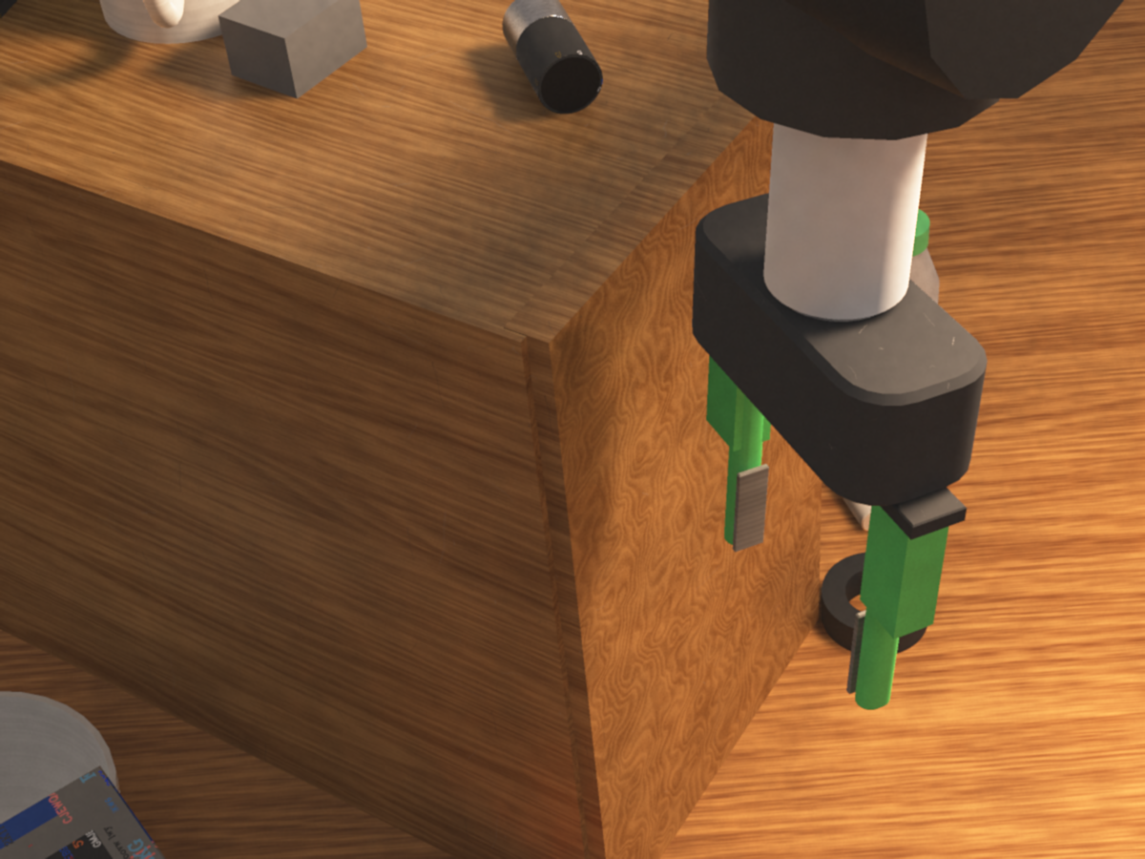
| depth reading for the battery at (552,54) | 70 centimeters. |
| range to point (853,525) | 103 centimeters. |
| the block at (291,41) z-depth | 72 centimeters. |
